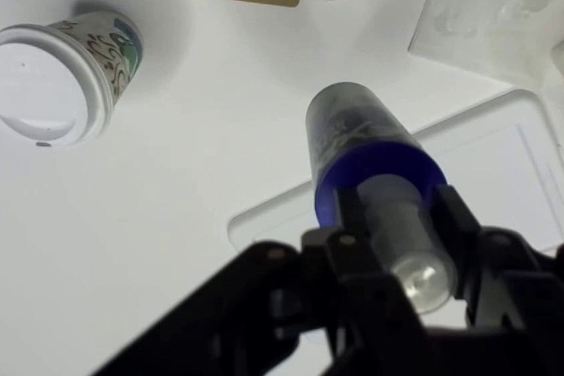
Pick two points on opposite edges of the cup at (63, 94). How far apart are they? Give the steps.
True size ≈ 8.0 cm
Endpoints: (52, 24), (72, 145)
Size in the image = √((72 - 52)² + (145 - 24)²) = 123 px
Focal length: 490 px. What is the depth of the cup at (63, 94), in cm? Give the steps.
Distance = focal length · true size / size in the image = 490 · 8.0 / 123 = 31.9 cm
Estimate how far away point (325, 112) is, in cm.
26.1
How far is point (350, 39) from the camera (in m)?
0.424
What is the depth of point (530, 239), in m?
0.513
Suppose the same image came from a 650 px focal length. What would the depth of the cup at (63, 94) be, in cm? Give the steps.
Distance = focal length · true size / size in the image = 650 · 8.0 / 123 = 42.3 cm
